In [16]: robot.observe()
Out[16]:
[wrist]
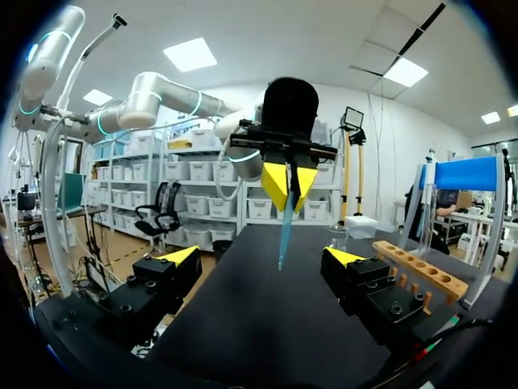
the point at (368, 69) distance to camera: 1.63 meters
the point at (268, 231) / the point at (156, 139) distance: 2.36 meters
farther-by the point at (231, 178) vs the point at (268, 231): 1.26 meters
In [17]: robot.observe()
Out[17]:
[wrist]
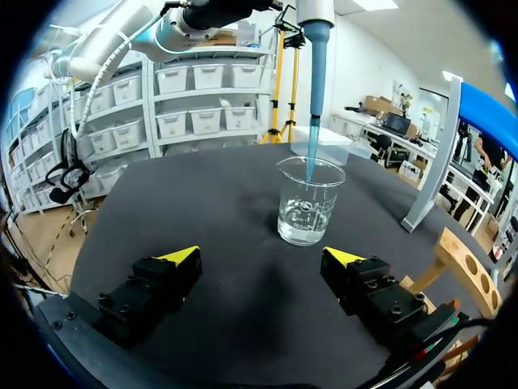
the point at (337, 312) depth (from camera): 0.11 meters
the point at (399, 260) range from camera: 0.15 meters
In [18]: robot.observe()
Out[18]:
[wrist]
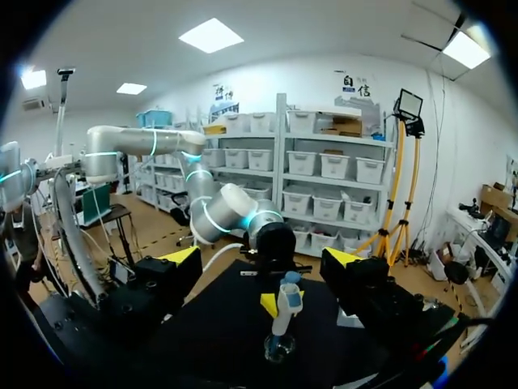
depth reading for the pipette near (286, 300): 0.17 meters
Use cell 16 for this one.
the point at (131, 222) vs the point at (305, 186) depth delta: 2.01 meters
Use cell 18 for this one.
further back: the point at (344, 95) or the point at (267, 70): the point at (267, 70)
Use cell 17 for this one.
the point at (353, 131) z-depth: 2.56 meters
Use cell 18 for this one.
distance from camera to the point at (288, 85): 1.97 meters
